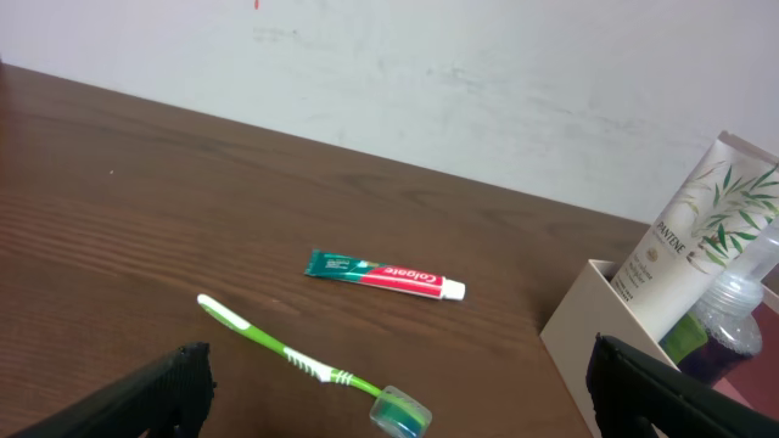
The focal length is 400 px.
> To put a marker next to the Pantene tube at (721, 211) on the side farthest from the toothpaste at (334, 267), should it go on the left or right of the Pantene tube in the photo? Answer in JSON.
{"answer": "right"}
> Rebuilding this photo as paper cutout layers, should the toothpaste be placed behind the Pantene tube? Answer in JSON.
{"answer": "yes"}
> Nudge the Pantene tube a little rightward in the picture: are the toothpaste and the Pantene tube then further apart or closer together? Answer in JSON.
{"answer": "further apart"}
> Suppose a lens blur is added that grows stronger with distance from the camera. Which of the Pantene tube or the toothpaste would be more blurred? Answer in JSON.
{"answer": "the toothpaste"}
